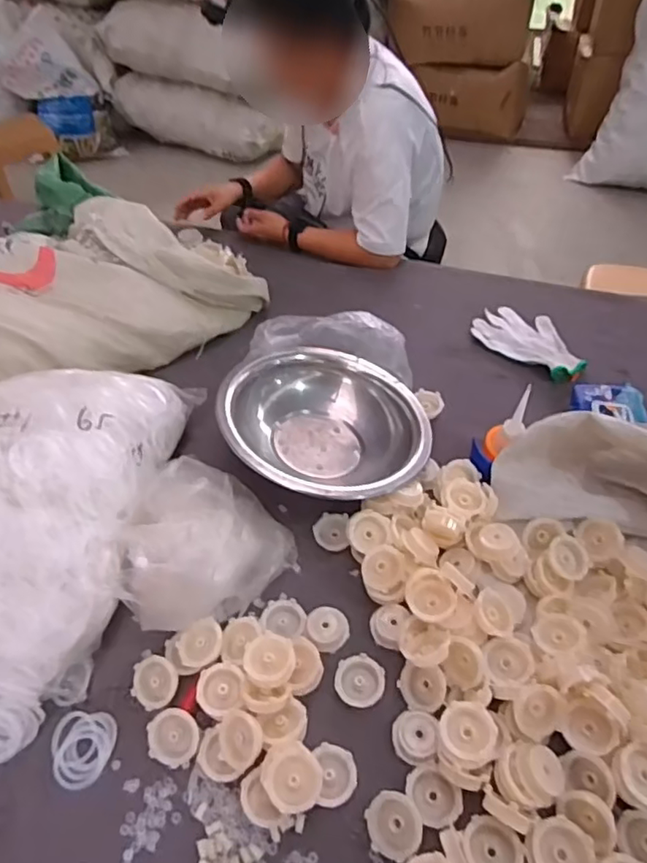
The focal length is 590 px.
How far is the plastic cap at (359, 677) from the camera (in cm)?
66.7
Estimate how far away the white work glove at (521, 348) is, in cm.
104.7
